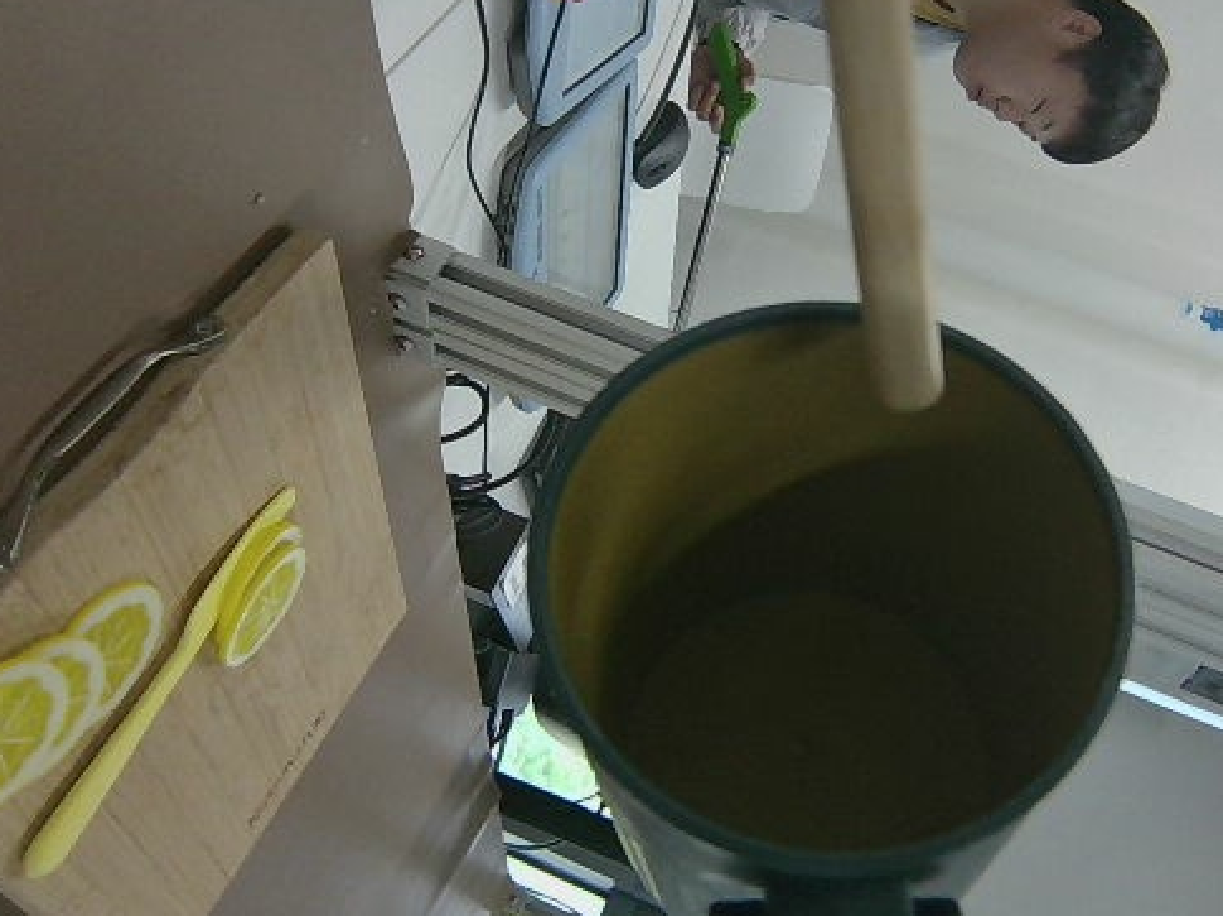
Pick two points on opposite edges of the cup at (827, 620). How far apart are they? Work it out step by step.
True size ≈ 7.5 cm
Edges: (535, 620), (1130, 620)
Apparent size = 1130 - 535 = 595 px
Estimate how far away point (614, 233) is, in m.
1.19
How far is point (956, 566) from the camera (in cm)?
19.8
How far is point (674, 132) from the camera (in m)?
1.30
